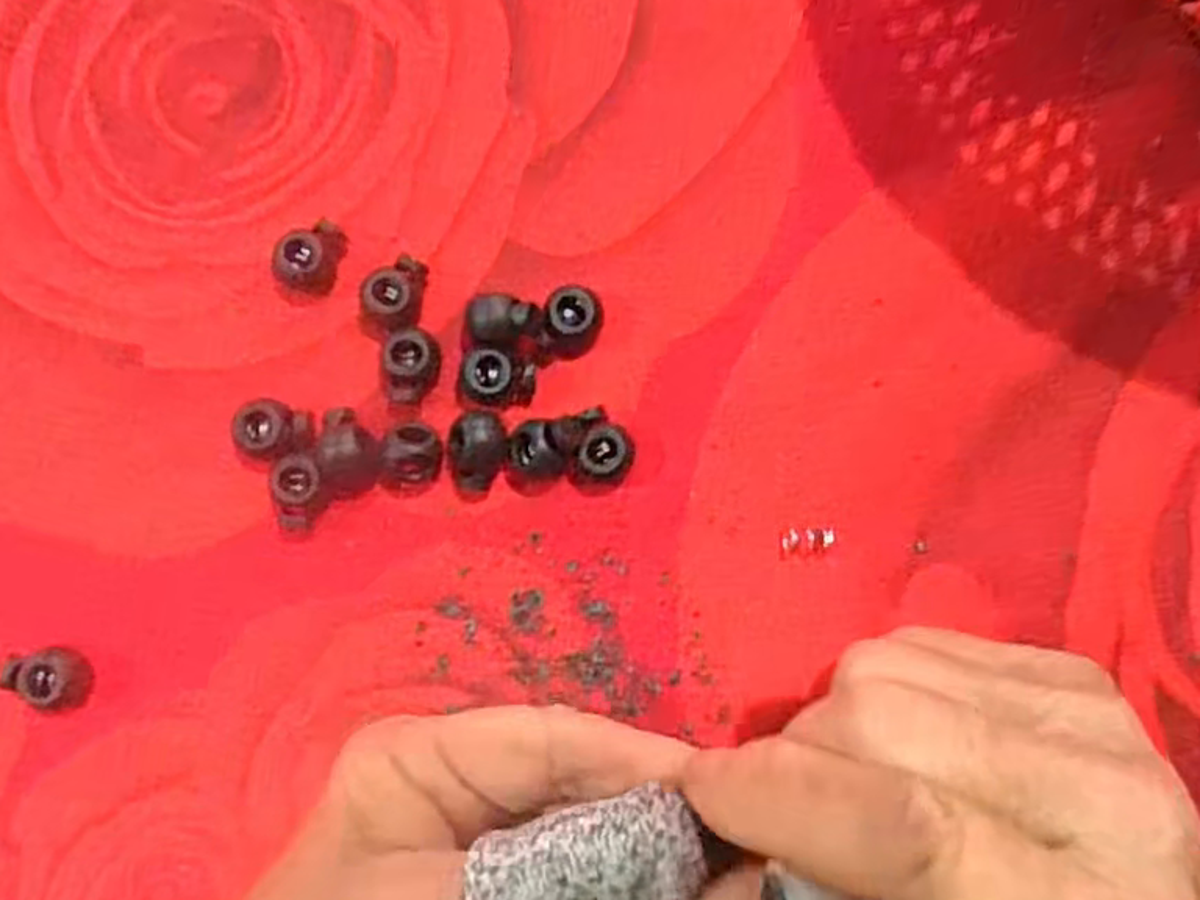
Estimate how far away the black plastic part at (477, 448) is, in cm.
23.8
